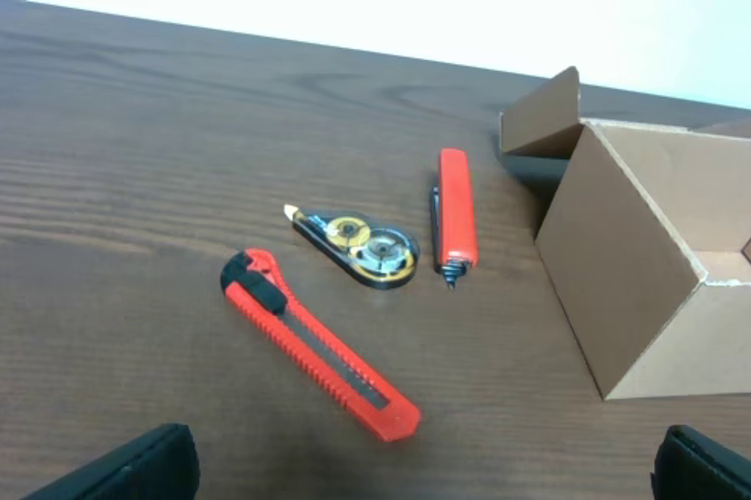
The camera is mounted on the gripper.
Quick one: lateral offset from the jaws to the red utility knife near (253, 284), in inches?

4 inches to the left, approximately.

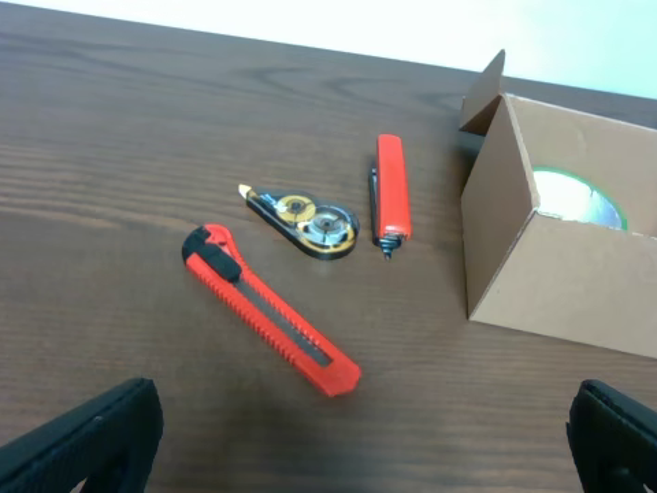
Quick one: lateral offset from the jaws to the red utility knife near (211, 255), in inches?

4 inches to the left, approximately.

